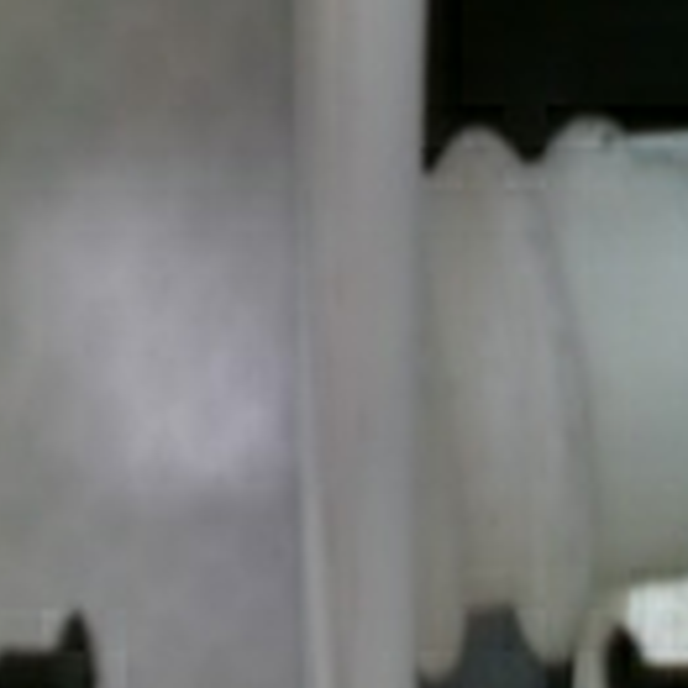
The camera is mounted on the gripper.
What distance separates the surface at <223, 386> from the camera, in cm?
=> 10 cm
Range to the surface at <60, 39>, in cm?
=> 8 cm
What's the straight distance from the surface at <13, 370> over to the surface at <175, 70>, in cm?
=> 3 cm
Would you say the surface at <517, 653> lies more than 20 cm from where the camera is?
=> no
